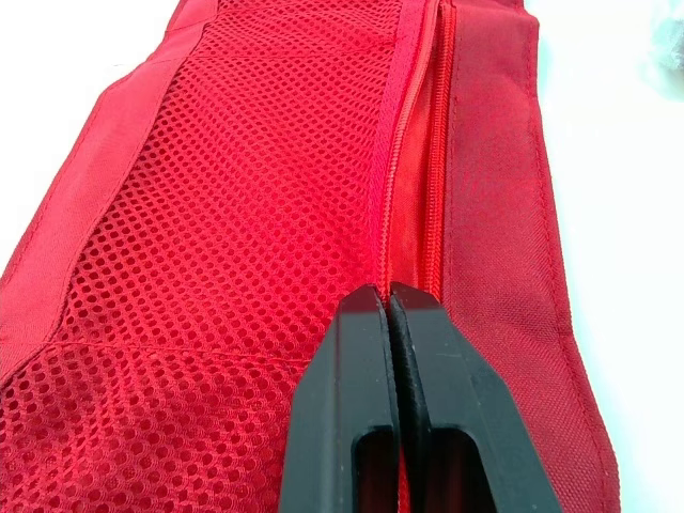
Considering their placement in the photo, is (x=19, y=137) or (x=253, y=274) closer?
(x=253, y=274)

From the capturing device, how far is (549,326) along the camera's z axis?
0.351 feet

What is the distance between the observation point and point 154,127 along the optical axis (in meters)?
0.160

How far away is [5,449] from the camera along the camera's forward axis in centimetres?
10.2

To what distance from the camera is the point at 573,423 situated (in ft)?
0.309

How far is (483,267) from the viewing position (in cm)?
11.4

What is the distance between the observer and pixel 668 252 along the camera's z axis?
0.393 feet

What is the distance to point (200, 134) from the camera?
15.6cm

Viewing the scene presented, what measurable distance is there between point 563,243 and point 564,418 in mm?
53

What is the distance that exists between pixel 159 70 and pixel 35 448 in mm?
147

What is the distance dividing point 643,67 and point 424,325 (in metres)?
0.153

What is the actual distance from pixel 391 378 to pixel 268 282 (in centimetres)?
6.1

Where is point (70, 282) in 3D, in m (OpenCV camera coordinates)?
(-0.083, 0.008, 0.126)

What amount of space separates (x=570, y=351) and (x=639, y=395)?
1.9 cm

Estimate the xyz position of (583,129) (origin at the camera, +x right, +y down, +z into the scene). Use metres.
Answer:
(0.084, -0.045, 0.147)

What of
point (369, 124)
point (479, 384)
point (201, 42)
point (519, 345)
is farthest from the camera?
point (201, 42)

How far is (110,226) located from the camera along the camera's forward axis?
13.8cm

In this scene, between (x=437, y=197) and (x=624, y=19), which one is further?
(x=624, y=19)

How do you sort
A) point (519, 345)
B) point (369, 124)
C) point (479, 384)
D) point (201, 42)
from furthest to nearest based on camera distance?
point (201, 42) → point (369, 124) → point (519, 345) → point (479, 384)

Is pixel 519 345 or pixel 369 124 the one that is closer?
pixel 519 345

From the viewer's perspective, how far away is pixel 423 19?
0.156m

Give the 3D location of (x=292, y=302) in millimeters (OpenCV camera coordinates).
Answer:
(-14, 13, 113)

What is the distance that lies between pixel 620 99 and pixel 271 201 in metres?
0.131
